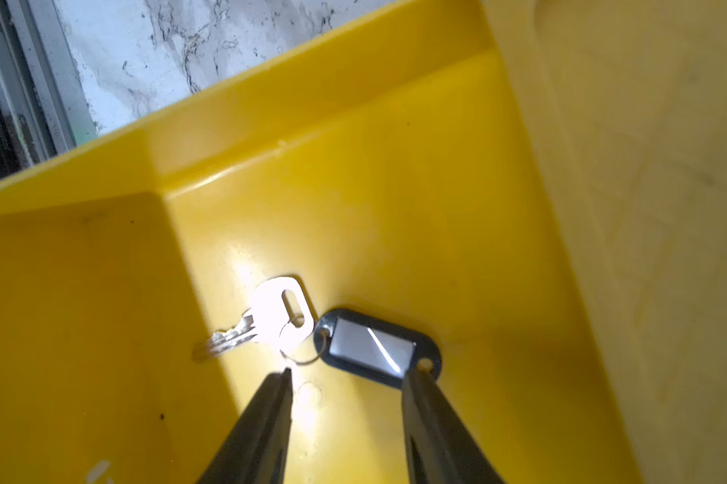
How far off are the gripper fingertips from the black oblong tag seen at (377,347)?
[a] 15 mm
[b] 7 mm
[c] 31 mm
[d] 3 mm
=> [c] 31 mm
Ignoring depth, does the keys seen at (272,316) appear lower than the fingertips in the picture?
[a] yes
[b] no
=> [b] no
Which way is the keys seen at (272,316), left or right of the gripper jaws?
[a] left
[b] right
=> [a] left
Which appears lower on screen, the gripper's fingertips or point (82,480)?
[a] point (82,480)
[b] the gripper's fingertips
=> [a] point (82,480)
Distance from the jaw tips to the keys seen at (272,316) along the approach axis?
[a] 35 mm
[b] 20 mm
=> [a] 35 mm
